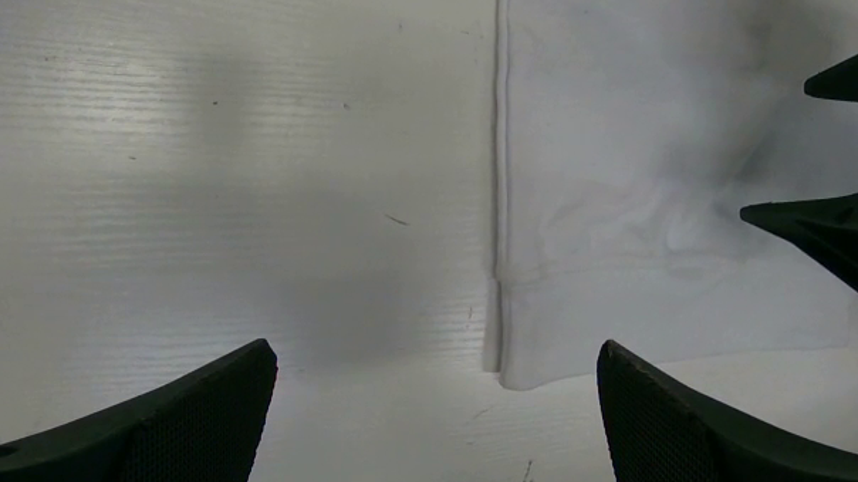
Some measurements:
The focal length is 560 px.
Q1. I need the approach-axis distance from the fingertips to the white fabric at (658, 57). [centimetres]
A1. Still 21 centimeters.

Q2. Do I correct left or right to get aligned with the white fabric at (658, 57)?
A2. From what I can see, right.

